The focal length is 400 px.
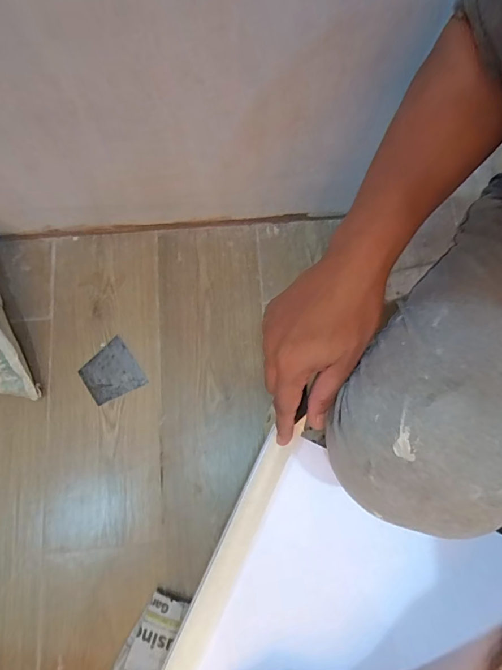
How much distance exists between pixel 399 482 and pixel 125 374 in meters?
0.589

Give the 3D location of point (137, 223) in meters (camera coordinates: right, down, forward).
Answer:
(-0.219, -0.214, 0.769)

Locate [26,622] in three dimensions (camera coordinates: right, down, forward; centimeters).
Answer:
(-37.0, 47.3, 65.7)

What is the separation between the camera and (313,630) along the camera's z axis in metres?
0.347

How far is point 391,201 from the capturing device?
11.79 inches

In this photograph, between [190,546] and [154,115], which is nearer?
[154,115]

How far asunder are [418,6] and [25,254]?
2.455 ft

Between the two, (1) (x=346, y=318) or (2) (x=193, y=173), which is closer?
(1) (x=346, y=318)

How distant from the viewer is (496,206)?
1.242 feet

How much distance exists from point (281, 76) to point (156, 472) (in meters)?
0.631

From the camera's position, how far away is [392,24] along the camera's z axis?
414 millimetres

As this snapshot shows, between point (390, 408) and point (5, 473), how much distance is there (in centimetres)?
71.4

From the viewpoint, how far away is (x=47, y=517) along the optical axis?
27.20 inches

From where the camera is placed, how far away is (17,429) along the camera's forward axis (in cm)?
71.8

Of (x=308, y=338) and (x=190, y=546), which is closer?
(x=308, y=338)

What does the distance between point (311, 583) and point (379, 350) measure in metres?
0.221

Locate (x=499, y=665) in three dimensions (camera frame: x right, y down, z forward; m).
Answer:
(0.211, 0.280, 0.339)

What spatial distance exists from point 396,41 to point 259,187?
298 mm

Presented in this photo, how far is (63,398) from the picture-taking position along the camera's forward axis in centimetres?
72.6

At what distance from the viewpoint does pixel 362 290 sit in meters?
0.296

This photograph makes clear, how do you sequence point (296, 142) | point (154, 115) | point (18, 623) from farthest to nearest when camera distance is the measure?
1. point (18, 623)
2. point (296, 142)
3. point (154, 115)

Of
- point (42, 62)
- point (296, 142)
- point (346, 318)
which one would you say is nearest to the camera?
point (346, 318)

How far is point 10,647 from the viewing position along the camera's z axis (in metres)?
0.650
